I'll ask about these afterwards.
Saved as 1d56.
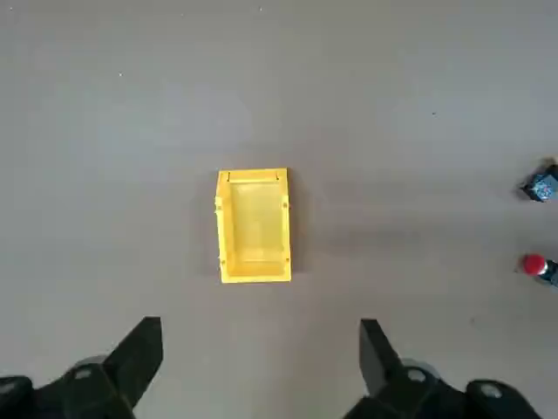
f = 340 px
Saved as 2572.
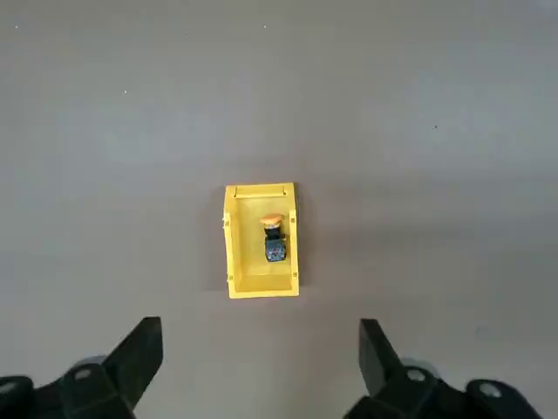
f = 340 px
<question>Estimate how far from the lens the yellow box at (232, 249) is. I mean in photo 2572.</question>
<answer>about 547 millimetres</answer>
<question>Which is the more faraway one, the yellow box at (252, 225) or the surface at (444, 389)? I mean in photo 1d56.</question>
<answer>the yellow box at (252, 225)</answer>
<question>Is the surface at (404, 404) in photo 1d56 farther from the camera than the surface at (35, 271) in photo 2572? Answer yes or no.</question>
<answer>no</answer>
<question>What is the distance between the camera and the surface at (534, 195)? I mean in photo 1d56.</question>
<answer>about 577 millimetres</answer>
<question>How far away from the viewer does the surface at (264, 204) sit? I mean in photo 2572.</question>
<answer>about 599 millimetres</answer>
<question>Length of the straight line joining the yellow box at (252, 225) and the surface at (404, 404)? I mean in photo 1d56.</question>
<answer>about 532 millimetres</answer>
